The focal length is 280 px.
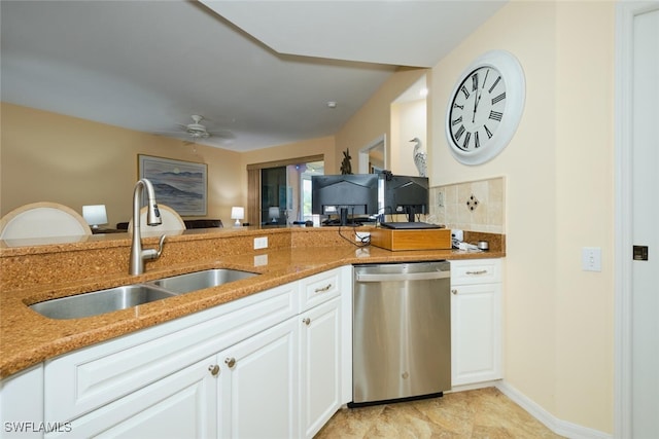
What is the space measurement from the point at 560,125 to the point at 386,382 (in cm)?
165

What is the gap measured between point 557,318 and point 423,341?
68 centimetres

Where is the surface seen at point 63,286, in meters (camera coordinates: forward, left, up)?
(0.98, 0.94, -0.24)

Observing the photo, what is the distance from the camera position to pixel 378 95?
11.5 ft

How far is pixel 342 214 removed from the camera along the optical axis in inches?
85.0

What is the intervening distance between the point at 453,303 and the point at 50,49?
4104 millimetres

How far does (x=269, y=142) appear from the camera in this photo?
6.14 m

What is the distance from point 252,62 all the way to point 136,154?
379 centimetres

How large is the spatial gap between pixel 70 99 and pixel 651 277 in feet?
19.4

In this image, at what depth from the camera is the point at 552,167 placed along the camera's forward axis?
4.70 feet

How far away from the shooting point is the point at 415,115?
3.16 m

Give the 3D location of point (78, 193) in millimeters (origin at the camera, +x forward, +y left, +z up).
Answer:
(4535, 4101, 421)

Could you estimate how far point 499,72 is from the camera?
1717 mm

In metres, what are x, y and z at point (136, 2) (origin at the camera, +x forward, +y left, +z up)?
(1.99, 1.39, 1.56)

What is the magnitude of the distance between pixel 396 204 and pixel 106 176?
5.25m

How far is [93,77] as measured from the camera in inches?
126

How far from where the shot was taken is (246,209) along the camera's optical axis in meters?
7.14

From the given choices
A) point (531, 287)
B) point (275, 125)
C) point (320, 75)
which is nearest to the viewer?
point (531, 287)

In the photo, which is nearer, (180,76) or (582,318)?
(582,318)

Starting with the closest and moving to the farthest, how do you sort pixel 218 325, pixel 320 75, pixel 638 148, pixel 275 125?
pixel 218 325 → pixel 638 148 → pixel 320 75 → pixel 275 125

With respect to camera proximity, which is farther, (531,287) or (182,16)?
(182,16)

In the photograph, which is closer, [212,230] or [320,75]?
[212,230]

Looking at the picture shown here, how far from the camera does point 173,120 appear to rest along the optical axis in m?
4.75
